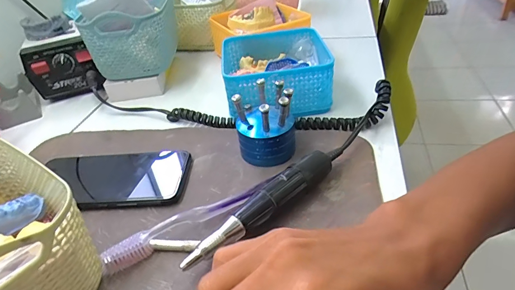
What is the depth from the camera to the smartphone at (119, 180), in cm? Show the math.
Edges: (45, 165), (191, 155)
Physical size across the line of sight ≈ 14.7 cm
Size in pixels = √((191 - 45)² + (165 - 155)²) = 146 px
Focal length ≈ 340 px
Distance from the camera = focal length · physical size / size in pixels = 340 · 14.7 / 146 = 34.2 cm
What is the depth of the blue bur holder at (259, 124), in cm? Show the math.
Edges: (263, 78), (263, 167)
Physical size across the line of sight ≈ 8.9 cm
Size in pixels = 167 - 78 = 89 px
Distance from the camera = focal length · physical size / size in pixels = 340 · 8.9 / 89 = 34.0 cm
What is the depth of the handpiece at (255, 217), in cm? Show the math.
Edges: (180, 264), (330, 155)
Physical size across the line of sight ≈ 15.1 cm
Size in pixels = √((330 - 180)² + (264 - 155)²) = 185 px
Distance from the camera = focal length · physical size / size in pixels = 340 · 15.1 / 185 = 27.8 cm
